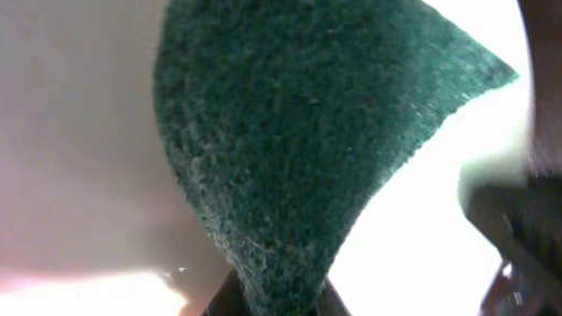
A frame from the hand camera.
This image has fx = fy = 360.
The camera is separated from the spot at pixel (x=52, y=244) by 0.084 metres.
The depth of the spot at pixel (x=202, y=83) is 0.087 metres.
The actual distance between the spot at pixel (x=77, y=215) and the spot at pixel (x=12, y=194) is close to 0.014 metres.
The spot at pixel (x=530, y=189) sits 0.102 metres from the camera.
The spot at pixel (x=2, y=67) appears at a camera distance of 0.068 metres.
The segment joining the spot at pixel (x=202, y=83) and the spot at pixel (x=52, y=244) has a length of 0.053 metres.
